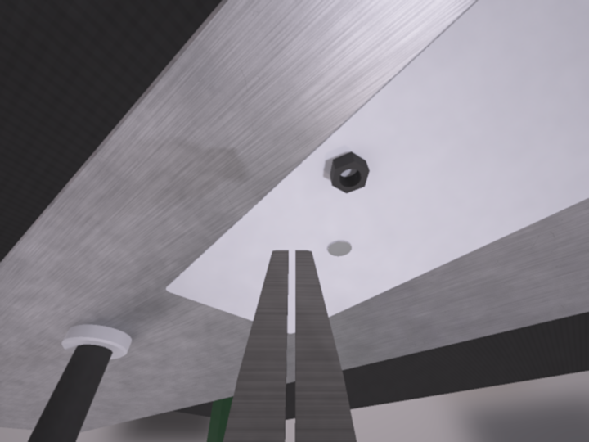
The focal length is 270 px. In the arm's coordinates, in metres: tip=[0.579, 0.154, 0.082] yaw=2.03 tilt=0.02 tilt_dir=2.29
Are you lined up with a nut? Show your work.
Nut: pixel (352, 179)
Spot straight below the gripper: (290, 144)
Error right in the image ~ 0.048 m
Error up in the image ~ -0.026 m
Image right, in the arm's axes = (cos(yaw), sin(yaw)) = (cos(2.03), sin(2.03)) = (-0.443, 0.896)
Image up, in the arm's axes = (-sin(yaw), cos(yaw)) = (-0.896, -0.443)
Move = error right * image right + error up * image up = 0.048 * (-0.443, 0.896) + (-0.026) * (-0.896, -0.443) = (0.002, 0.055) m
Target = tip + move = (0.579, 0.154) + (0.002, 0.055) = (0.581, 0.209) m
Distance to move = sqrt(0.002**2 + 0.055**2) = 0.055 m
Lined up (within 0.02 m)? 0.055 >= 0.02, so no
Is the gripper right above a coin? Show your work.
Coin: pixel (339, 248)
Spot straight below the gripper: (290, 144)
Error right in the image ~ 0.052 m
Error up in the image ~ -0.117 m
Image right, in the arm's axes = (cos(yaw), sin(yaw)) = (cos(2.03), sin(2.03)) = (-0.443, 0.896)
Image up, in the arm's axes = (-sin(yaw), cos(yaw)) = (-0.896, -0.443)
Move = error right * image right + error up * image up = 0.052 * (-0.443, 0.896) + (-0.117) * (-0.896, -0.443) = (0.082, 0.098) m
Target = tip + move = (0.579, 0.154) + (0.082, 0.098) = (0.661, 0.252) m
Distance to move = sqrt(0.082**2 + 0.098**2) = 0.128 m
Lined up (within 0.02 m)? 0.128 >= 0.02, so no
